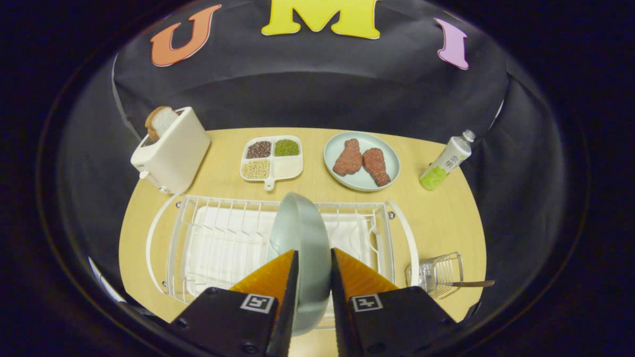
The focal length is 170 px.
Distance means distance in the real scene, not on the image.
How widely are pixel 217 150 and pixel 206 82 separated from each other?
30.3 centimetres

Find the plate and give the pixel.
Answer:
(302, 238)

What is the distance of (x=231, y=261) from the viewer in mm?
265

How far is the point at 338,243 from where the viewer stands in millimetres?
303

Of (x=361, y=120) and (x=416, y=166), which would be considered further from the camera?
(x=361, y=120)

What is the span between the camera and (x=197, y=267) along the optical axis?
242 millimetres

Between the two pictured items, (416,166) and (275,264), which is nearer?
(275,264)

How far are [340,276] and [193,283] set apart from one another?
13.90 inches

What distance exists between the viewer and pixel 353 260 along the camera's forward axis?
0.377ft

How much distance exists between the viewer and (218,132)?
508mm

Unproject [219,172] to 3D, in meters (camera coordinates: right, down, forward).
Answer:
(-0.262, -0.019, 0.403)

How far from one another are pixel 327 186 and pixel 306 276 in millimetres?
308

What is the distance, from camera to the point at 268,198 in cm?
36.5

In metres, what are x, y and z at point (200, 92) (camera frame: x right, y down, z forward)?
(-0.426, -0.367, 0.431)

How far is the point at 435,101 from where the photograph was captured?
49.3cm

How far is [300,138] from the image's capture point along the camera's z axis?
1.630 feet

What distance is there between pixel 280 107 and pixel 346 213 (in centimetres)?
47.5

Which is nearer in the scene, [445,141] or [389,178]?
[389,178]

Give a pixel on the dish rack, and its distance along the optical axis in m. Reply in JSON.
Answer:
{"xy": [225, 238], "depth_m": 0.292}
